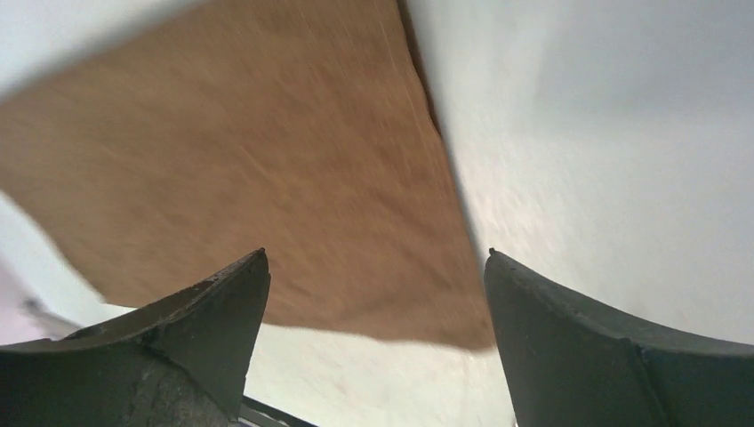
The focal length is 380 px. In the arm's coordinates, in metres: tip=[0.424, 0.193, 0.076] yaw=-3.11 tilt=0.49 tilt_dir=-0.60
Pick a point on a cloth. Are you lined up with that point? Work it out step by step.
Cloth: pixel (236, 137)
Where the gripper would land: (423, 185)
Offset right in the picture ≈ -0.115 m
Offset up in the picture ≈ 0.007 m
Picture right, in the arm's axes = (cos(yaw), sin(yaw)) = (cos(-3.11), sin(-3.11)) = (-1.000, -0.032)
Picture up, in the arm's axes = (-sin(yaw), cos(yaw)) = (0.032, -1.000)
Move = offset right · picture right + offset up · picture up = -0.115 · (-1.000, -0.032) + 0.007 · (0.032, -1.000) = (0.115, -0.003) m
New position = tip + move = (0.424, 0.193) + (0.115, -0.003) = (0.539, 0.190) m
Length of the move = √(0.115² + (-0.003)²) = 0.115 m
Lined up (within 0.02 m)? 0.115 ≥ 0.02, so no
